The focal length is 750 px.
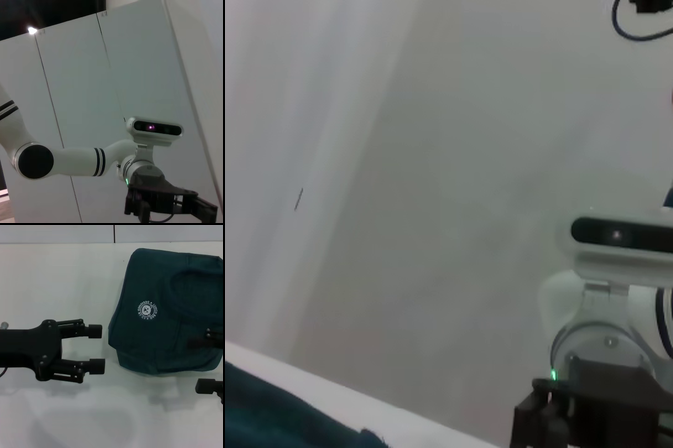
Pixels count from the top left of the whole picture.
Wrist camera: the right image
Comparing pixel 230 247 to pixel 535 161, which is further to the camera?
pixel 535 161

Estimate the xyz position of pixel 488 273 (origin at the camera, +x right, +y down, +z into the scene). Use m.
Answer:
(0.084, 0.109, 1.629)

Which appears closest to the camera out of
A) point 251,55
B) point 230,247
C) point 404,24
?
point 251,55

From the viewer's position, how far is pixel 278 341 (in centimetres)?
150.4

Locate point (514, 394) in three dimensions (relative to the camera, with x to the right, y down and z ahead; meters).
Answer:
(0.145, 0.373, 1.646)

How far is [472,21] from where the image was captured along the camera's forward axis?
1.588 m

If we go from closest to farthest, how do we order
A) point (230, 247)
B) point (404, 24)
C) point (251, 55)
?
point (251, 55), point (230, 247), point (404, 24)

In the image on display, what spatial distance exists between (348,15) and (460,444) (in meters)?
0.664

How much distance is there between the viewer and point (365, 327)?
1.621 metres

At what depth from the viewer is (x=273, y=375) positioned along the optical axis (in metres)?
0.822

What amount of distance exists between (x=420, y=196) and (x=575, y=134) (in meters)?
0.364

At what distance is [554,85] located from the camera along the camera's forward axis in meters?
1.620

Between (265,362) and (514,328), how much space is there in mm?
868

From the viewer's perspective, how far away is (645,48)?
64.03 inches

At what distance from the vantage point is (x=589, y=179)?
164.4 cm

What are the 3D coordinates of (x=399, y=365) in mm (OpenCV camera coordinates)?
(-106, 309, 1636)

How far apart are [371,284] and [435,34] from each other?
1.787 feet

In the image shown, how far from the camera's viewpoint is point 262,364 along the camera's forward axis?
2.752 ft

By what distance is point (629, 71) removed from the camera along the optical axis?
163.0cm

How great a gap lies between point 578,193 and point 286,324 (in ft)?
2.222

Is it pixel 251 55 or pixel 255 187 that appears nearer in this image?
pixel 251 55

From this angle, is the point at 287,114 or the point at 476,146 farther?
the point at 476,146

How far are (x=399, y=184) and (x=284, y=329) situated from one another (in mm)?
380
